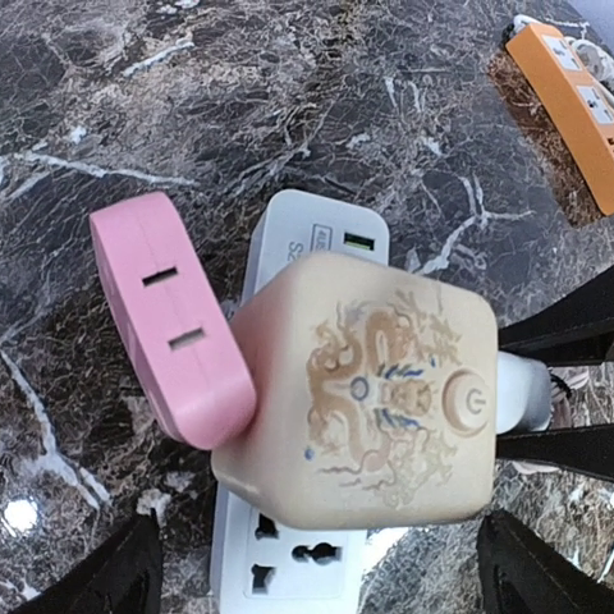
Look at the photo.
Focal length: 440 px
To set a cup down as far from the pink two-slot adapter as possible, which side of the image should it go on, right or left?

right

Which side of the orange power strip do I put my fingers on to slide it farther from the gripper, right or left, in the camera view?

left

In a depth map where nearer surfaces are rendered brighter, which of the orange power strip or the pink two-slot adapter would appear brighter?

the pink two-slot adapter

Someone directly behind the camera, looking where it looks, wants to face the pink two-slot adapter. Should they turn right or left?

left

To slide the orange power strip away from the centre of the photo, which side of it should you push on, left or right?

left

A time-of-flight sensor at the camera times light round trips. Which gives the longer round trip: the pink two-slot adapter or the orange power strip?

the orange power strip

